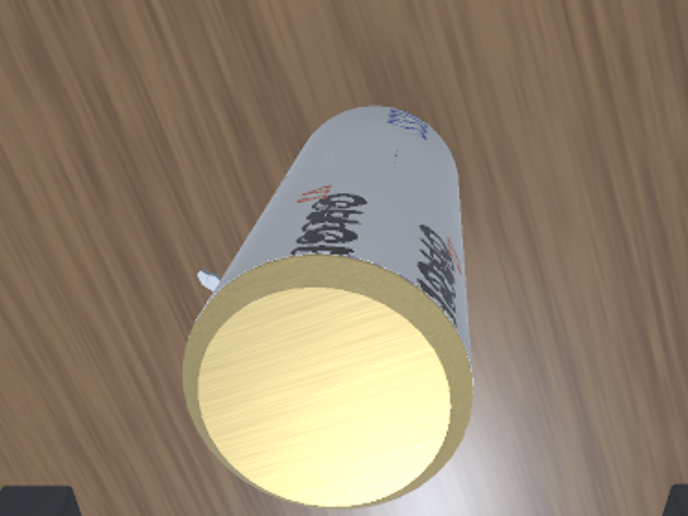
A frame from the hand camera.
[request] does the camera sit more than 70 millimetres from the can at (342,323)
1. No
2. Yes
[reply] 2
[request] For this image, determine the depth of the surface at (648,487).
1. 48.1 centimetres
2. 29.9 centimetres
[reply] 2
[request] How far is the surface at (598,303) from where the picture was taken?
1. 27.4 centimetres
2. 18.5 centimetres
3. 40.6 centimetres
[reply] 1
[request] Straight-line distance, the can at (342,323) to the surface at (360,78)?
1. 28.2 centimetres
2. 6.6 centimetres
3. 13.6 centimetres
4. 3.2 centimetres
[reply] 3
